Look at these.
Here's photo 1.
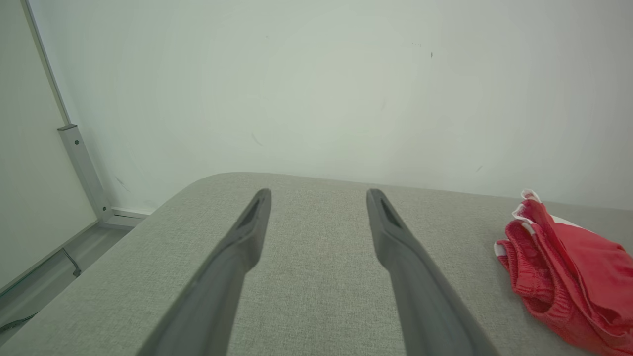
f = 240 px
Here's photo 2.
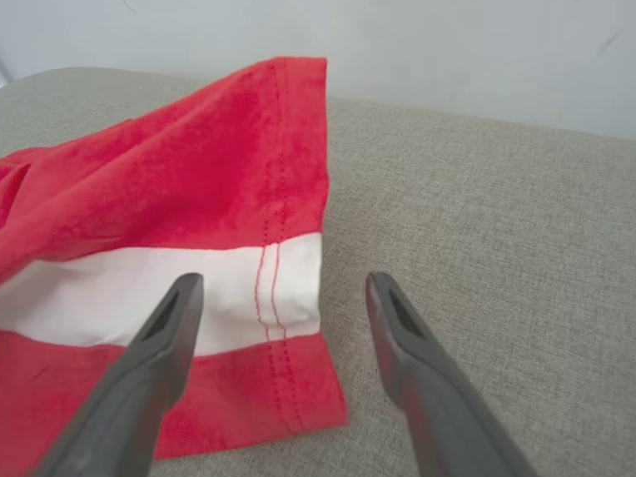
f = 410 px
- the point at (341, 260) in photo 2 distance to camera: 19cm
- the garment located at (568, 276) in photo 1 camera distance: 20cm
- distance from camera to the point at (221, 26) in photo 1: 51cm
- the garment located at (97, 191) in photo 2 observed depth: 13cm
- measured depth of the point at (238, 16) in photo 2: 47cm
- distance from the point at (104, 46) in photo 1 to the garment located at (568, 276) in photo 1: 89cm
